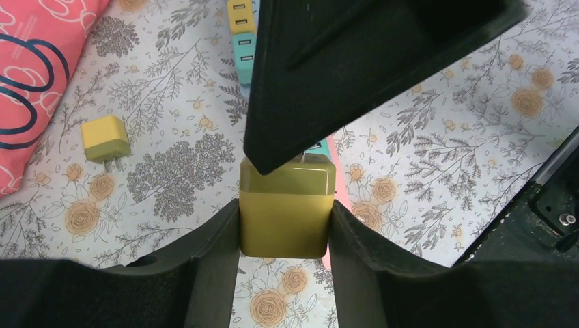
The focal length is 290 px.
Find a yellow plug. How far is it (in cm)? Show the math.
Pixel: (105, 140)
Edges: (98, 119), (111, 161)
Apparent span = √((111 − 98)² + (161 − 119)²) = 44 px
Physical span ≈ 4.9 cm
Depth = focal length × physical span ÷ apparent span = 290 × 4.9 ÷ 44 = 32.3 cm
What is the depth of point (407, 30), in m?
0.075
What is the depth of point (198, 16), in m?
0.385
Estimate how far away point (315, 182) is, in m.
0.122
